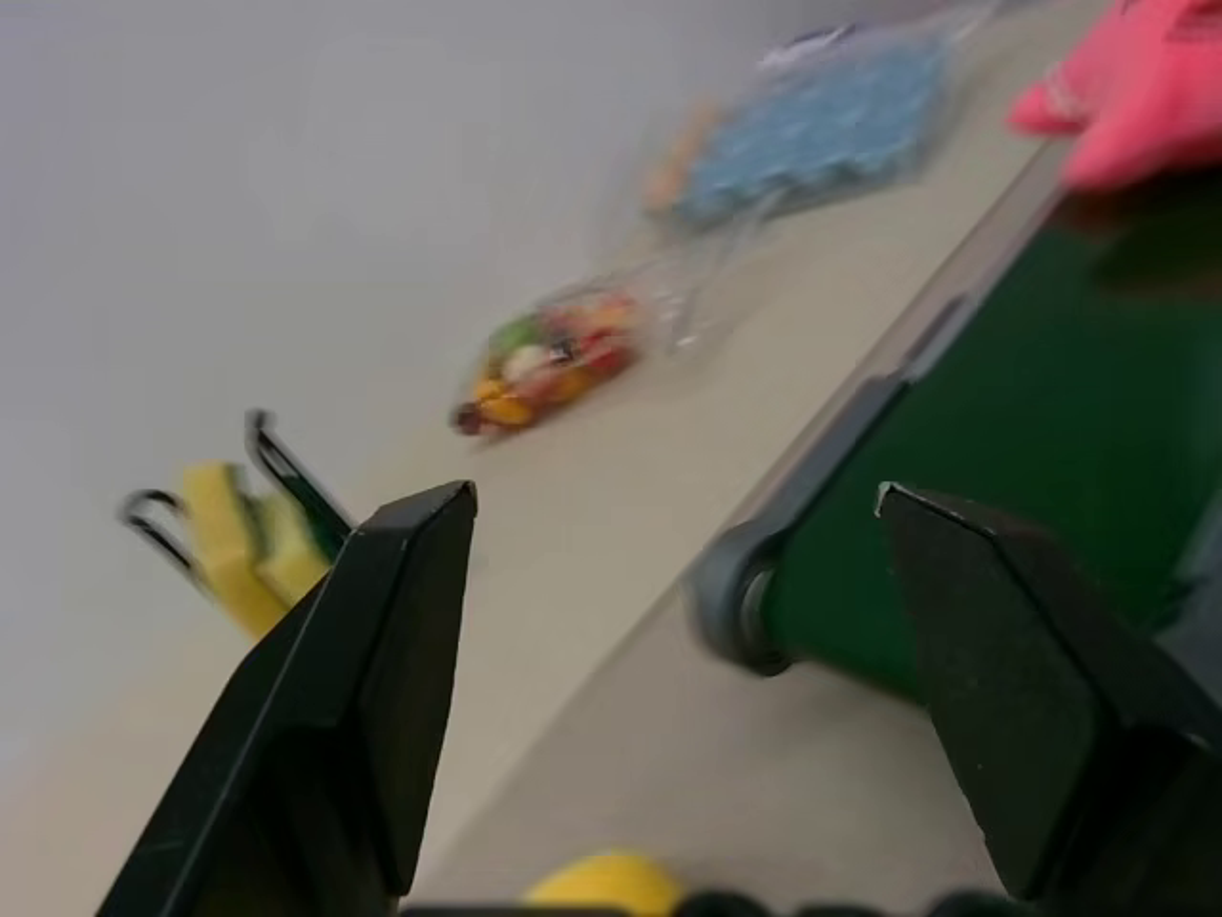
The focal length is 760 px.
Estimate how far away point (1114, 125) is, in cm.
22.4
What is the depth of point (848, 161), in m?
0.514
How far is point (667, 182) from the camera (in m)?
0.723
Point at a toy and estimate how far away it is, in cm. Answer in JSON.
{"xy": [558, 352], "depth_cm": 49.6}
